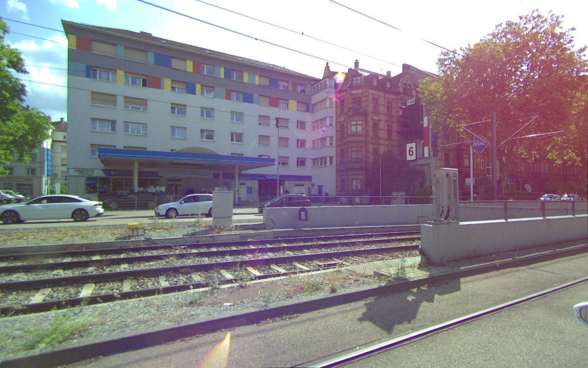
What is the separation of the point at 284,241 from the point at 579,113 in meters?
52.6

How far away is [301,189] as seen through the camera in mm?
47482

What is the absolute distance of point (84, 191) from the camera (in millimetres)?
33368

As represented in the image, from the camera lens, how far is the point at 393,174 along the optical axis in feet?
121

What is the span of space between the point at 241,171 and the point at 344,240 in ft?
108

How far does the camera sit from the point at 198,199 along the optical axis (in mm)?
19303

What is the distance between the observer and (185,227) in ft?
34.9

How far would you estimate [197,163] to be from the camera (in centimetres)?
3783

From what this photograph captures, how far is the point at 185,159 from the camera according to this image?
105 feet

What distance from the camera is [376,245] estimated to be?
378 inches

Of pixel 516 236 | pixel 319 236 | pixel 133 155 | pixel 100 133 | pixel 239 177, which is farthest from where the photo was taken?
pixel 239 177

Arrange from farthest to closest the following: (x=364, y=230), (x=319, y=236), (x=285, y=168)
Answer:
(x=285, y=168) → (x=364, y=230) → (x=319, y=236)

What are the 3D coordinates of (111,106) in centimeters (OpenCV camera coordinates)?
(-2120, -875, 3462)

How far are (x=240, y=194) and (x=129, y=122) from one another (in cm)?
1607

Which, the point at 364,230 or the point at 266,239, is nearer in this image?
the point at 266,239

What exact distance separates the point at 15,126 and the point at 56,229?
46328 mm

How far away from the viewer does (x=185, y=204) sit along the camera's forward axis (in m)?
18.8

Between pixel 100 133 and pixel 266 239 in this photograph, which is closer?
pixel 266 239

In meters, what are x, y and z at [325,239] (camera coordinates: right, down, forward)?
(1.13, 1.99, 11.66)

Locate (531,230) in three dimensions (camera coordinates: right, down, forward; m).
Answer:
(6.20, 1.13, 7.94)

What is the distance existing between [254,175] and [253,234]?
32.1 metres

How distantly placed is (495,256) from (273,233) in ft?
25.3

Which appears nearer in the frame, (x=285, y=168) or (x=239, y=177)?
(x=239, y=177)
